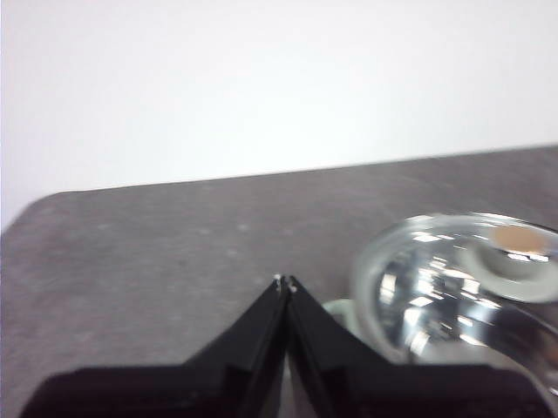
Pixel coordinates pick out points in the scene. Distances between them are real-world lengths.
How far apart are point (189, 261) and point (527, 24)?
757 mm

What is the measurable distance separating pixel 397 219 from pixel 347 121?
25.4cm

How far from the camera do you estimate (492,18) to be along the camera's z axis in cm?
73.9

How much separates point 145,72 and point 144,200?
23.9cm

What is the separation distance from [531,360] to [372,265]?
0.634ft

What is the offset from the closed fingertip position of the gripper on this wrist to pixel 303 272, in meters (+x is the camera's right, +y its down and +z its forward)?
(0.026, 0.063, 0.435)

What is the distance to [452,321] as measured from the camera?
1.343 ft

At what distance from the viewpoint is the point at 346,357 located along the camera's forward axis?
0.081 m

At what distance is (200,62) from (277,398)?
703 mm

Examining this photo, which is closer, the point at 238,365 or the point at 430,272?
the point at 238,365

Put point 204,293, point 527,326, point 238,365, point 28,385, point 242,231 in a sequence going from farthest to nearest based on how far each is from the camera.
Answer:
1. point 242,231
2. point 204,293
3. point 28,385
4. point 527,326
5. point 238,365

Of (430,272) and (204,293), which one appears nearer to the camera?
(430,272)

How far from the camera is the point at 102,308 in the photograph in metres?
0.530

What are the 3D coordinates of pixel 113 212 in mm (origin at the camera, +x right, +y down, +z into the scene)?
(-324, 5, 750)

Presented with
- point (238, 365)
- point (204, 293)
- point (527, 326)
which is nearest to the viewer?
point (238, 365)

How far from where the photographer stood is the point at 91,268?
0.605m

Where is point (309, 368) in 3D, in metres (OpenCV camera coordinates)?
(0.005, 0.034, 0.083)

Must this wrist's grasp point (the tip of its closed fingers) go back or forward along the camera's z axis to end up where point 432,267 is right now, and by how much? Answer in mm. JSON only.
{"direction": "forward", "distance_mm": 270}

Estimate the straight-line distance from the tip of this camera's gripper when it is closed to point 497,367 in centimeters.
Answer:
35.9

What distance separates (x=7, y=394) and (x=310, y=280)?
14.64 inches

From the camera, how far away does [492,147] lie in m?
0.874

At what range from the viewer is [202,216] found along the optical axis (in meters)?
0.716

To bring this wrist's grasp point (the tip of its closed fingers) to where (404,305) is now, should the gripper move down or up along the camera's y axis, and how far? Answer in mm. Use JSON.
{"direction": "down", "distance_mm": 66}

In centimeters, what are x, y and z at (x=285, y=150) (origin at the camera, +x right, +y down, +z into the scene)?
(0.0, -12.5, 83.1)

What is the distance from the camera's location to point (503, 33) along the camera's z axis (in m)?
0.754

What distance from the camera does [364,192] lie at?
74.7cm
